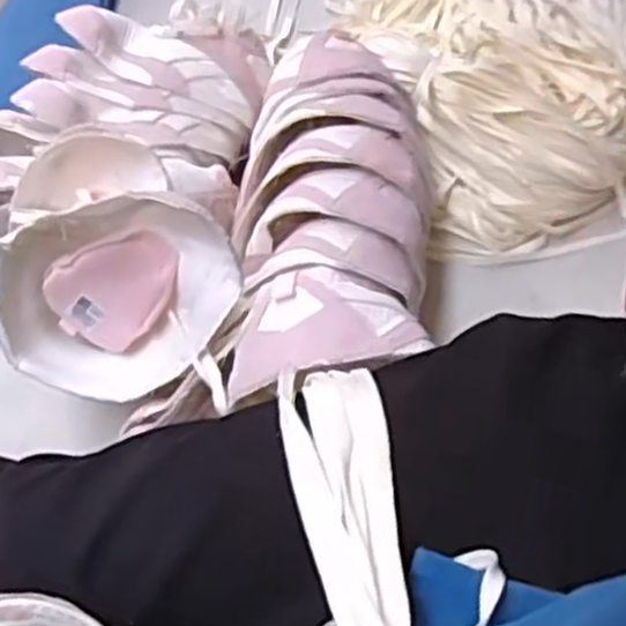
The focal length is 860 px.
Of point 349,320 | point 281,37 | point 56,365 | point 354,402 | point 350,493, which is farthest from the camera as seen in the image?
point 281,37

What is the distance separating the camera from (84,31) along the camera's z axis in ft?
2.386

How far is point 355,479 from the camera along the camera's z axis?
0.383 m

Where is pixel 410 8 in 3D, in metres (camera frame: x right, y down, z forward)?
(0.105, -0.328, 0.921)

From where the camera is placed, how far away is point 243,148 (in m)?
0.783

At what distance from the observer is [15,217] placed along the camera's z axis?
0.632m

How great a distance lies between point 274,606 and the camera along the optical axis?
0.385m

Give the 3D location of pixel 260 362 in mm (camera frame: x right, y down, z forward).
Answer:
(-34, 31, 557)

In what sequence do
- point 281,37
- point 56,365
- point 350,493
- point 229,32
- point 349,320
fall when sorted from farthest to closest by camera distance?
1. point 281,37
2. point 229,32
3. point 56,365
4. point 349,320
5. point 350,493

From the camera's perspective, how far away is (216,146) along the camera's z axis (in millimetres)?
756

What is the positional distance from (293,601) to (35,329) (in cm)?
36.7

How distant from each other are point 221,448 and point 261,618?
85mm

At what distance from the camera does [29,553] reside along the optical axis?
0.418 meters

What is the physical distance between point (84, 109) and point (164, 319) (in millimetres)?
202

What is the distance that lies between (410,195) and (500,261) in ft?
0.507

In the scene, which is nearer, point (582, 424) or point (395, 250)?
point (582, 424)

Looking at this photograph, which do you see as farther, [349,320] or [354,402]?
[349,320]

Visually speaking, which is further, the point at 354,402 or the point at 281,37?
the point at 281,37

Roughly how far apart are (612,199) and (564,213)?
53mm

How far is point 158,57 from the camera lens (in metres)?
0.747

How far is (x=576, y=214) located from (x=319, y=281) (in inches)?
14.99

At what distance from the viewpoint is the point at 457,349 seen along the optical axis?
0.454 meters

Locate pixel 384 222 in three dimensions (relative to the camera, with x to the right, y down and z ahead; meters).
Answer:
(0.055, -0.071, 0.679)
